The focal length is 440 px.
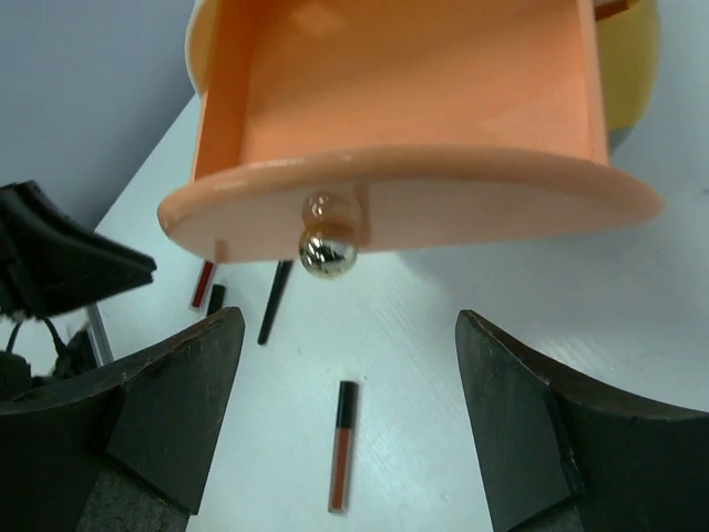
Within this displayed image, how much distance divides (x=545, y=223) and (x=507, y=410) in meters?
0.071

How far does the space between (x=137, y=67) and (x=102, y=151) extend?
14.3 cm

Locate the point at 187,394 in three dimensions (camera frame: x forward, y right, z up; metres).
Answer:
(0.106, -0.043, -0.032)

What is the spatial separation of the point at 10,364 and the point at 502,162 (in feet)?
1.874

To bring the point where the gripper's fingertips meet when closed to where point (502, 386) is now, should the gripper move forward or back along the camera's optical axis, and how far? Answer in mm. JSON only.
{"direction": "back", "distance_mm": 48}

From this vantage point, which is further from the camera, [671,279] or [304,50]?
[671,279]

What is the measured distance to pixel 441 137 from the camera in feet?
0.599

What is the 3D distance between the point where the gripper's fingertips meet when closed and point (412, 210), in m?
0.043

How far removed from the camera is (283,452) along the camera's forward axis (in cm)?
39.4

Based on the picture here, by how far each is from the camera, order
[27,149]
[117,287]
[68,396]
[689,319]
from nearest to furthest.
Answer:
[68,396] < [689,319] < [117,287] < [27,149]

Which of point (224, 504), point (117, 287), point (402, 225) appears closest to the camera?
point (402, 225)

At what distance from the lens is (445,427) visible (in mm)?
325

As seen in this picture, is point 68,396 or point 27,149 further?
point 27,149

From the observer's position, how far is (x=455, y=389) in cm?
32.9

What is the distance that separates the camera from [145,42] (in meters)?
0.601

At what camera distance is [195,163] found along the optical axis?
0.222 meters

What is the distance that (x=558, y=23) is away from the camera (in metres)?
0.166

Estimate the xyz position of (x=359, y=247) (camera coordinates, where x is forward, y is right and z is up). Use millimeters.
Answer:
(181, -2, 6)

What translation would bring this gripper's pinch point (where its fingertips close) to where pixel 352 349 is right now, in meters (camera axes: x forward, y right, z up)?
(0.235, -0.004, -0.057)

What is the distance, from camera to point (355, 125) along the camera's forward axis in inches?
8.13

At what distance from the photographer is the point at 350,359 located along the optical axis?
1.255ft

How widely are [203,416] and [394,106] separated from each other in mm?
150

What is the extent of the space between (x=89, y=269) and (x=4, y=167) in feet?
1.330

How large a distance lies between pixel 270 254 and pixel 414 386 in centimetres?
19.7

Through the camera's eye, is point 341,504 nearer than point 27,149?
Yes

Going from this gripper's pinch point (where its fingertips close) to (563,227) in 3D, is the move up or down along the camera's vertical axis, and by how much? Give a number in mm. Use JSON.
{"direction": "up", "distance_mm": 31}

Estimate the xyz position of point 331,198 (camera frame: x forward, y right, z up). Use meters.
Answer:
(0.136, -0.010, 0.020)
